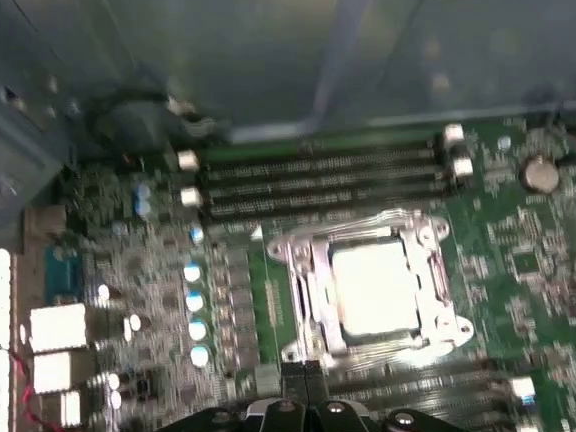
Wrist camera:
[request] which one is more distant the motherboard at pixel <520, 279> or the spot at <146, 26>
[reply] The motherboard at pixel <520, 279>.
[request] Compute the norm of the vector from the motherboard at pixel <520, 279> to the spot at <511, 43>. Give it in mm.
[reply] 124 mm.
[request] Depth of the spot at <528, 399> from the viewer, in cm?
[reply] 19 cm.
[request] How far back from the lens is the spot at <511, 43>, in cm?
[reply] 18 cm.
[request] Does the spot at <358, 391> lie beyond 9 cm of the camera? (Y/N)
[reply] Y.
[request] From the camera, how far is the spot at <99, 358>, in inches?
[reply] 8 in.
